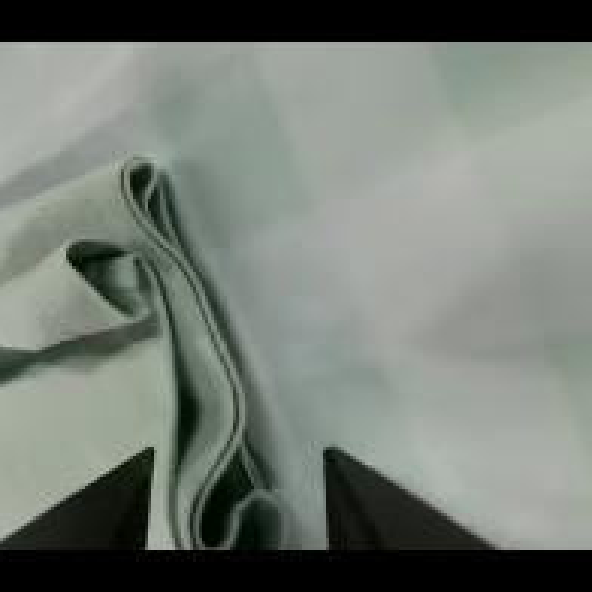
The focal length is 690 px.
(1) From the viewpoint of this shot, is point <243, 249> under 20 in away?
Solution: Yes.
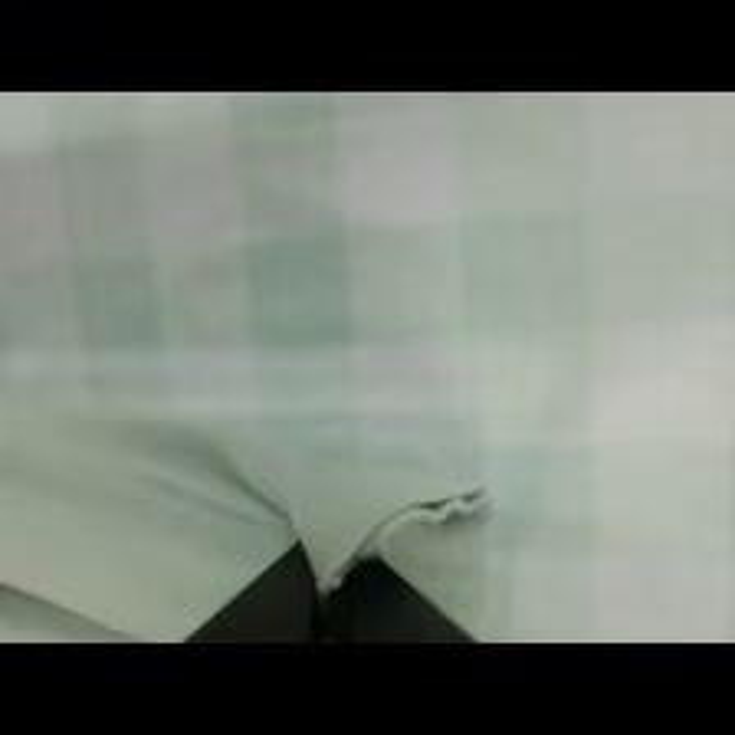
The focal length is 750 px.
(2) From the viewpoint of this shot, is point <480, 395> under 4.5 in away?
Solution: No.
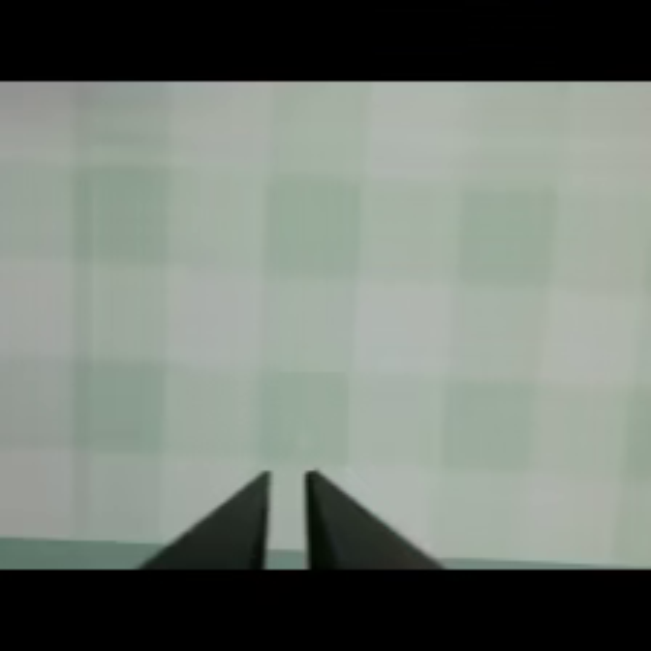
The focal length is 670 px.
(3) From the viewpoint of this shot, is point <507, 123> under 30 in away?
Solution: Yes.
